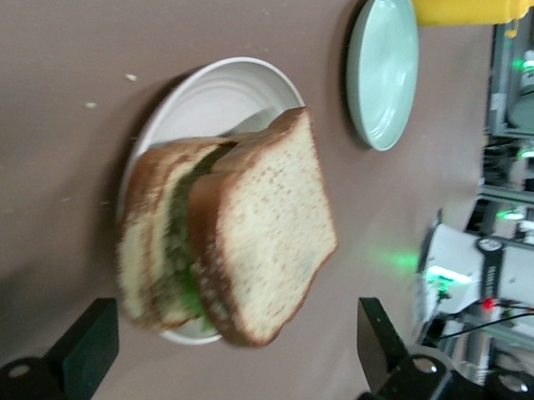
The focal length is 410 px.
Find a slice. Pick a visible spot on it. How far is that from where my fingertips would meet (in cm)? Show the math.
Where the fingertips would meet: pixel (239, 306), depth ~ 16.4 cm
Slice: pixel (262, 234), depth ~ 22.4 cm
Forward = object depth - fingertip depth = 22.4 - 16.4 = 6.0 cm
Right of the fingertips ~ 0.9 cm
Down from the fingertips ~ -1.7 cm
Straight-line distance = sqrt(forward**2 + right**2 + down**2) = sqrt(6.0**2 + 0.9**2 + (-1.7)**2) = 6.3 cm
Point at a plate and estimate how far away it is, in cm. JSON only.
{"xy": [383, 54], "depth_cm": 52.6}
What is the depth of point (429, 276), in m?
0.882
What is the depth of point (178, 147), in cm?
23.2
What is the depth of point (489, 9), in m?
0.506
